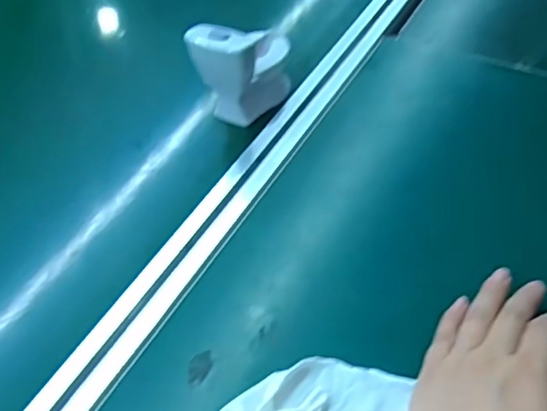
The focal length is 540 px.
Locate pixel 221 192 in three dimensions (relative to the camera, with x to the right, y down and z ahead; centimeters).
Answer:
(-4.6, -1.1, 48.3)

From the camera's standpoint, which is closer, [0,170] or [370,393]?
[370,393]

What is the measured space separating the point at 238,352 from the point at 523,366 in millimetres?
666

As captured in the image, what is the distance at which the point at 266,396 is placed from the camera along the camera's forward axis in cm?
35.2

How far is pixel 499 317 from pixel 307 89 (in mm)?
316

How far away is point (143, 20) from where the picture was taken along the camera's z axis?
1.678m

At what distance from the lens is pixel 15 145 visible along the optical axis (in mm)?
1520

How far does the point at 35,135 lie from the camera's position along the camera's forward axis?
1.532 m

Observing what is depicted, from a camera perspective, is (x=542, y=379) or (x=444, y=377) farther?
(x=444, y=377)

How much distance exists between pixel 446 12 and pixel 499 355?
35.20 inches

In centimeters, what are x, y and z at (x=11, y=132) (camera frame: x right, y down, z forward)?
(-72.0, -19.9, 149.0)

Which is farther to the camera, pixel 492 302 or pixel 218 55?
pixel 218 55

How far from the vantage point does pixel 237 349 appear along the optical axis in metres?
0.925

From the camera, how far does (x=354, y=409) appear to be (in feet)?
1.145

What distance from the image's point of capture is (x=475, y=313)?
1.159 ft

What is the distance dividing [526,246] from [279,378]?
2.420ft

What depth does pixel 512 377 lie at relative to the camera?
301 mm

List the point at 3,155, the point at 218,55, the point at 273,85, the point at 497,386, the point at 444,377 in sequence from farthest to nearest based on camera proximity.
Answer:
the point at 3,155 > the point at 273,85 > the point at 218,55 > the point at 444,377 > the point at 497,386

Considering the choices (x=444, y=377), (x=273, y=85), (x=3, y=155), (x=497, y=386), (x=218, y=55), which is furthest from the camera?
(x=3, y=155)

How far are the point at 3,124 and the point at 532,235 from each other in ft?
4.329

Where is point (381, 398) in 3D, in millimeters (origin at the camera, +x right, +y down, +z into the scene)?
(70, 125, 352)

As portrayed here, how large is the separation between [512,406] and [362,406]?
9.6cm

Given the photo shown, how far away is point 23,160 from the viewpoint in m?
1.545
